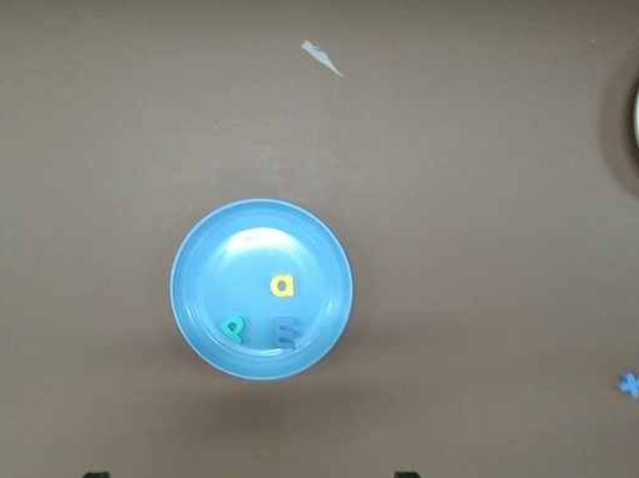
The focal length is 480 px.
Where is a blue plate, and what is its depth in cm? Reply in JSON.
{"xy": [260, 274], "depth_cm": 54.0}
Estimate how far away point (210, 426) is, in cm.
56.4
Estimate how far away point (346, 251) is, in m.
0.542
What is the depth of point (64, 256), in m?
0.538
